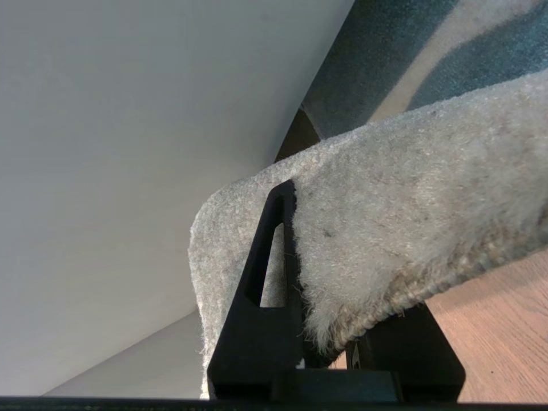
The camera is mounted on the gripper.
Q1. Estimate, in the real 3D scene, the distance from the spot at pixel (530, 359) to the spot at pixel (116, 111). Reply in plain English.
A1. The 3D distance between the spot at pixel (530, 359) and the spot at pixel (116, 111) comes to 0.397 meters.

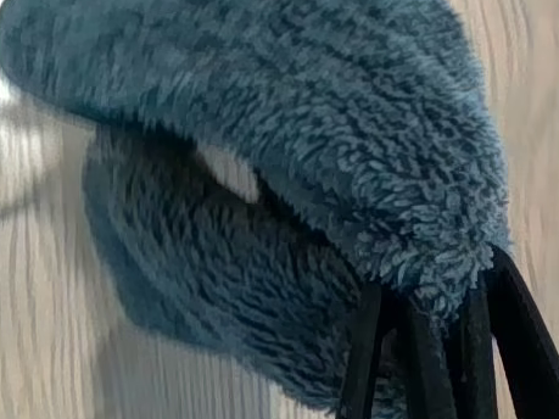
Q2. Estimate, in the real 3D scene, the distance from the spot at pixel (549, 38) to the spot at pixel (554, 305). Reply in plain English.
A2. The 3D distance between the spot at pixel (549, 38) and the spot at pixel (554, 305) comes to 0.159 meters.

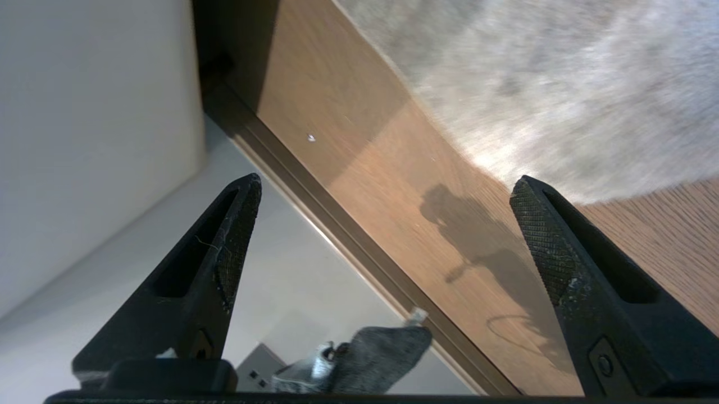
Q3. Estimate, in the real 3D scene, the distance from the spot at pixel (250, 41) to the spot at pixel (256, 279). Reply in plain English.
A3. The 3D distance between the spot at pixel (250, 41) and the spot at pixel (256, 279) comes to 0.425 meters.

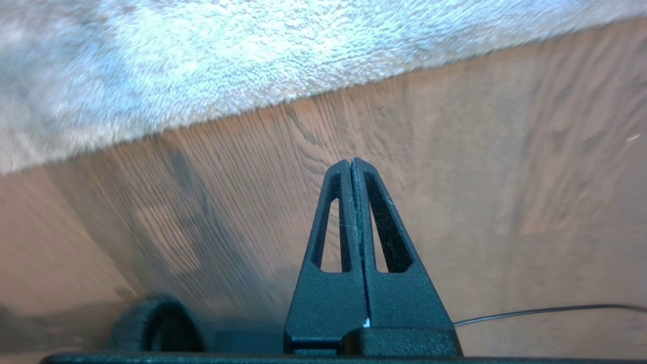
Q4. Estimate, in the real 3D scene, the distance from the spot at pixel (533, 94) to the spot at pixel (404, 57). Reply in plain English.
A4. The 3D distance between the spot at pixel (533, 94) and the spot at pixel (404, 57) comes to 0.145 meters.

